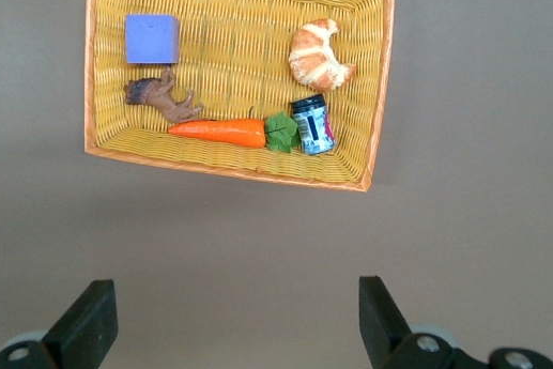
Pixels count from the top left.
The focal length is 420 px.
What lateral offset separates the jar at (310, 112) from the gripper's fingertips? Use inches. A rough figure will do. right by 3 inches
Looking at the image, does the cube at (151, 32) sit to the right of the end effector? nope
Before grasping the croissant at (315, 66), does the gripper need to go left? nope
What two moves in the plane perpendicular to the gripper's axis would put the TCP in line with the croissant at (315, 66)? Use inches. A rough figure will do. right by 3 inches, up by 4 inches
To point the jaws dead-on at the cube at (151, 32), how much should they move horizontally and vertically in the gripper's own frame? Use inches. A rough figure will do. left by 5 inches, up by 6 inches
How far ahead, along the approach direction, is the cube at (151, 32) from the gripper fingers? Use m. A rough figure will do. 0.39 metres
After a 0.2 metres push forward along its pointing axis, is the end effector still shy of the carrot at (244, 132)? yep
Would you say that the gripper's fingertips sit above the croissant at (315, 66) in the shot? nope
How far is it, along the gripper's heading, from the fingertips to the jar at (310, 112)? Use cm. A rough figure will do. 41 centimetres
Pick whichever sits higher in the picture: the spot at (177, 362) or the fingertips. the fingertips
